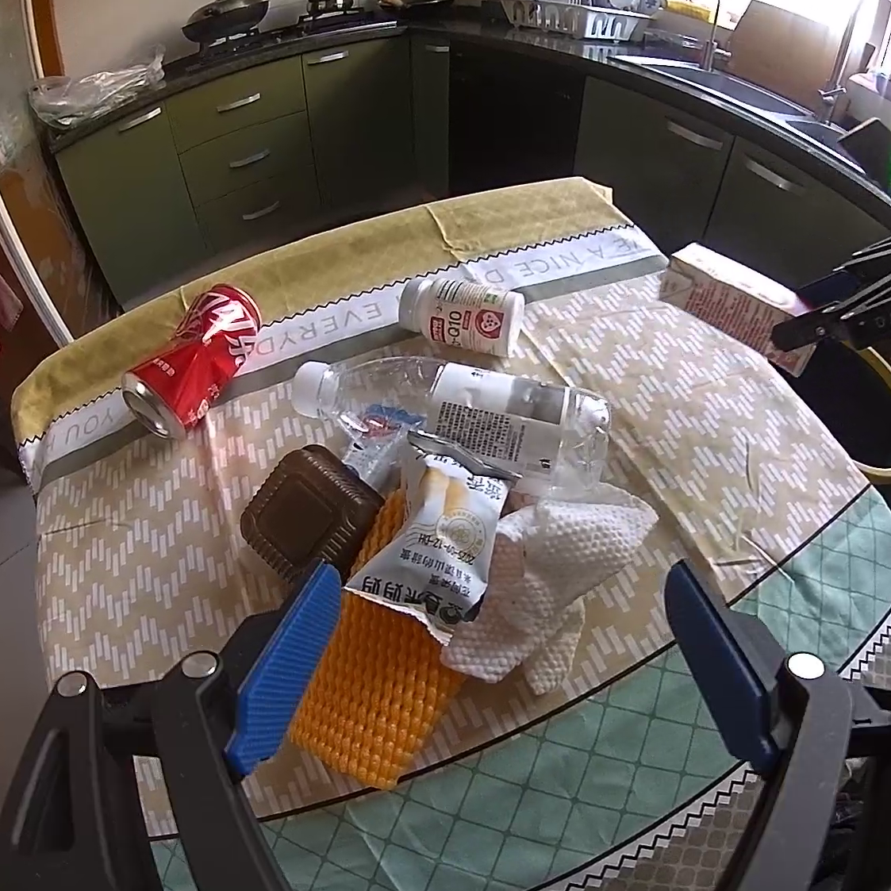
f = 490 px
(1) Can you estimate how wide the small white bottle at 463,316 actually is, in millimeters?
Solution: Approx. 46 millimeters
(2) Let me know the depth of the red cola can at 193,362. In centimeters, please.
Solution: Approx. 26.6 centimeters
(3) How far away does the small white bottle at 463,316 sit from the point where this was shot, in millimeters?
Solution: Approx. 313 millimeters
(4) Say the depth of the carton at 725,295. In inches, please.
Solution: Approx. 10.9 inches
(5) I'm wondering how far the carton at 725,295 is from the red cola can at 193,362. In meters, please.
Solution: Approx. 0.342 meters
